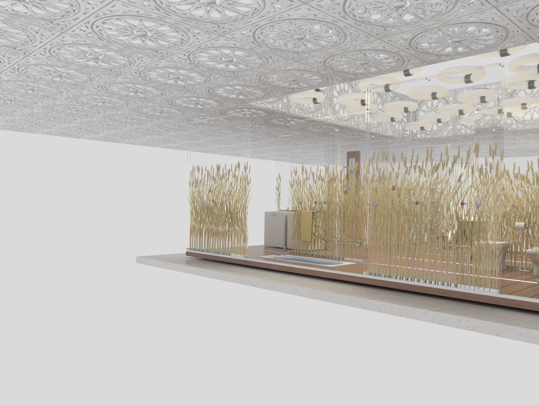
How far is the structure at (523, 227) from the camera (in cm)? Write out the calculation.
Edges: (514, 225), (531, 227)
True size ≈ 26.7 cm
Size in pixels = √((531 - 514)² + (227 - 225)²) = 17 px
Focal length ≈ 470 px
Distance from the camera = focal length × true size / size in pixels = 470 × 26.7 / 17 = 738.2 cm
